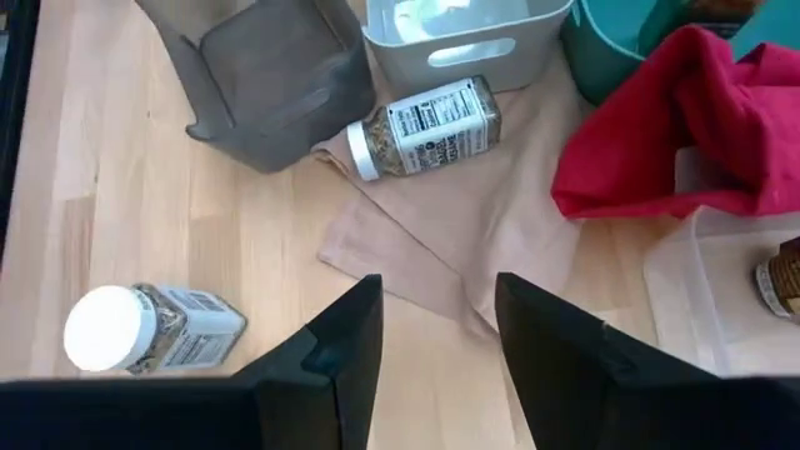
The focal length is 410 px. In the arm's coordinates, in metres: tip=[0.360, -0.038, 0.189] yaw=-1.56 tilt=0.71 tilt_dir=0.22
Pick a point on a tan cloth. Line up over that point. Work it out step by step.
Tan cloth: pixel (475, 238)
Going straight down, the gripper lands at: (461, 338)
Offset right in the image ≈ 0.014 m
Offset up in the image ≈ 0.069 m
Image right, in the arm's axes = (cos(yaw), sin(yaw)) = (cos(-1.56), sin(-1.56)) = (0.011, -1.000)
Image up, in the arm's axes = (-sin(yaw), cos(yaw)) = (1.000, 0.011)
Move = offset right × image right + offset up × image up = 0.014 × (0.011, -1.000) + 0.069 × (1.000, 0.011) = (0.069, -0.013) m
Goal = tip + move = (0.360, -0.038) + (0.069, -0.013) = (0.429, -0.051) m
Distance to move = √(0.069² + (-0.013)²) = 0.070 m
Lined up before moving (within 0.02 m)? 0.070 ≥ 0.02, so no
